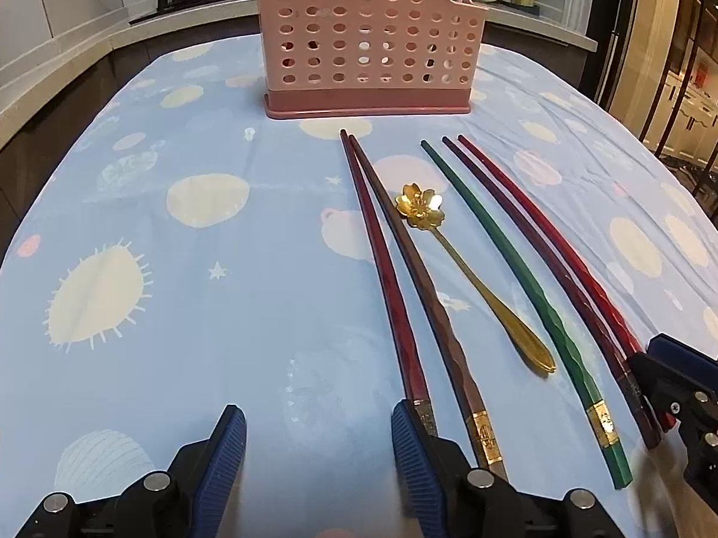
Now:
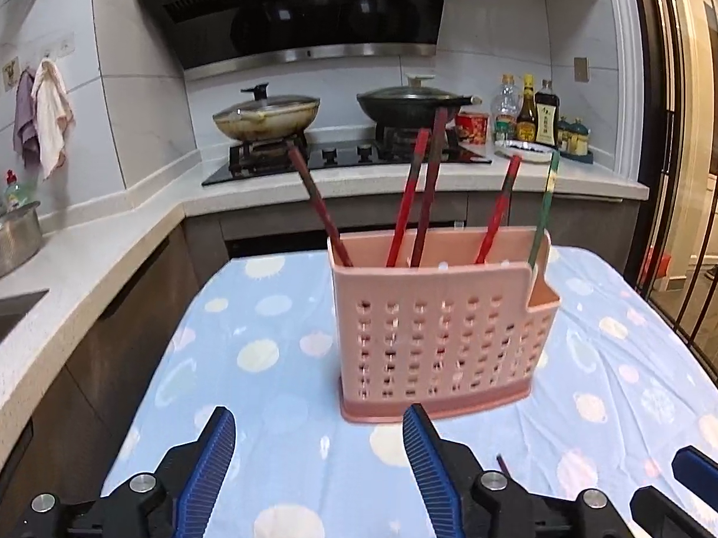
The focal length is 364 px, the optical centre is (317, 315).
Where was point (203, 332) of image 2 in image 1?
[128, 99]
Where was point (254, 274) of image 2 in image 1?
[181, 59]
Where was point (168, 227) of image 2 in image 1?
[95, 56]
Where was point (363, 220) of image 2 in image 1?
hidden
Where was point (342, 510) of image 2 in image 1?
[269, 171]
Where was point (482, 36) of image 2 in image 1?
out of view
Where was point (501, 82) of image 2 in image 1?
out of view
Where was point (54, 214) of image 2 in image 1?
out of view
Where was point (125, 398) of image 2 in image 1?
hidden
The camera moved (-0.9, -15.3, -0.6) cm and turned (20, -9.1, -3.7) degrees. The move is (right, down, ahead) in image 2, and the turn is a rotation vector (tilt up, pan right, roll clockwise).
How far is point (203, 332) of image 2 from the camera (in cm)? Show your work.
Match in image 1: (128, 99)
Lens distortion: too large to triangulate
Depth by eye ≈ 43.7 cm
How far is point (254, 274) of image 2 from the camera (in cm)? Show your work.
Match in image 1: (181, 59)
Lens distortion: too large to triangulate
Depth by eye ≈ 53.2 cm
